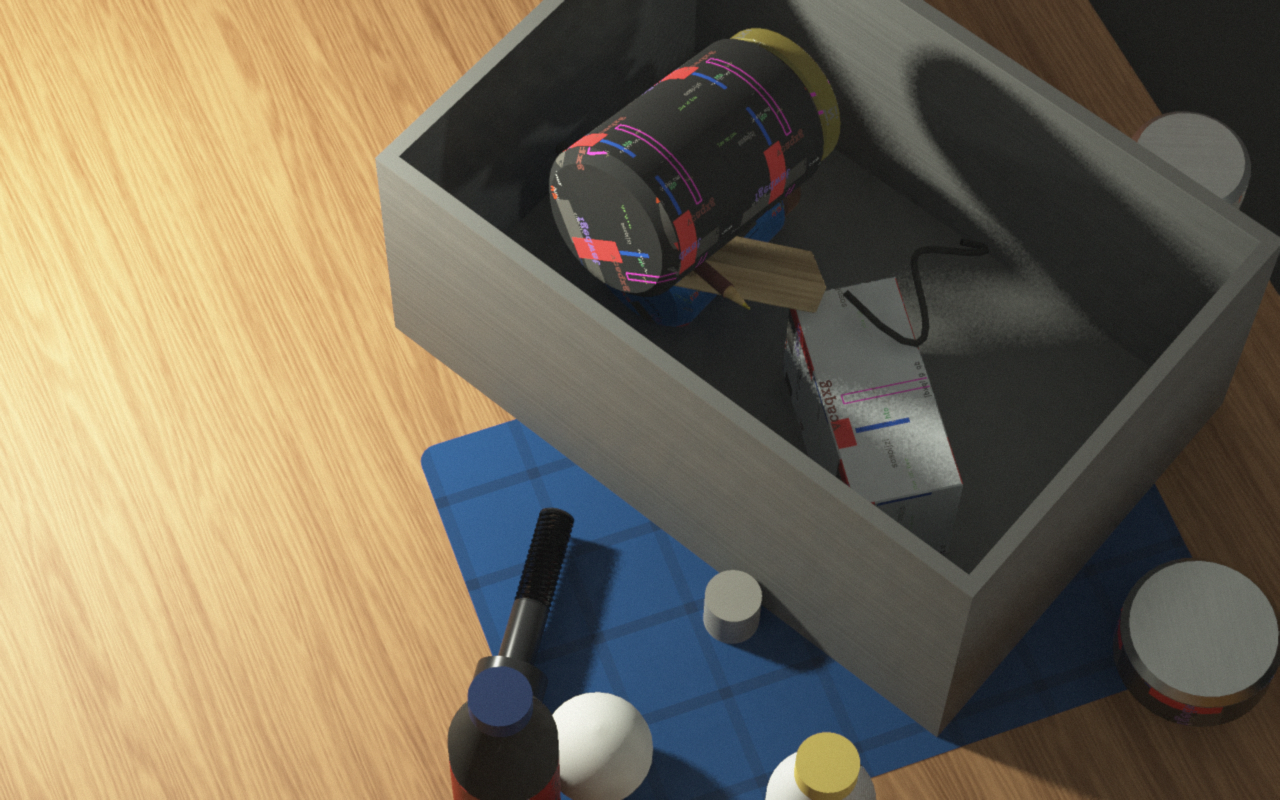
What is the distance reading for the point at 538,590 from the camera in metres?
1.563

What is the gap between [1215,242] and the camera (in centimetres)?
153.2

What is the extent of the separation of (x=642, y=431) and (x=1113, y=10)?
1088 millimetres

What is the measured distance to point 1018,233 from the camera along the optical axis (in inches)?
65.24

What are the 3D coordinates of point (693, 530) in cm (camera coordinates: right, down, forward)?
(2.8, 6.9, 158.3)

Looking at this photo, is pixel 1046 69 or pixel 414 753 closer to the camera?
pixel 414 753

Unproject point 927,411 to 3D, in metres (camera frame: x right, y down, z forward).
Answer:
(0.149, 0.006, 1.555)

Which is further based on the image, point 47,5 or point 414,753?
point 47,5

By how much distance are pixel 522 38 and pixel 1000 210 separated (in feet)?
0.947

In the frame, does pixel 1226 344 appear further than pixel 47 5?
No

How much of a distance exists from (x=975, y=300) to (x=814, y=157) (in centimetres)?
19.3

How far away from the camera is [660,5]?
1679 mm

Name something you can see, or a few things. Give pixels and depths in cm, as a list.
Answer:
- bottle [503,741]: 139.1 cm
- ball [602,747]: 149.2 cm

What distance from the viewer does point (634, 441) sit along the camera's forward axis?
1.553 metres

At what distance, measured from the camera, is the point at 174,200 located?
1.710 m

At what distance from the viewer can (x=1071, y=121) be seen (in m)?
1.544

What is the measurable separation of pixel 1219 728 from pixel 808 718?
0.214m

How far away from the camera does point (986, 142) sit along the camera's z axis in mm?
1614
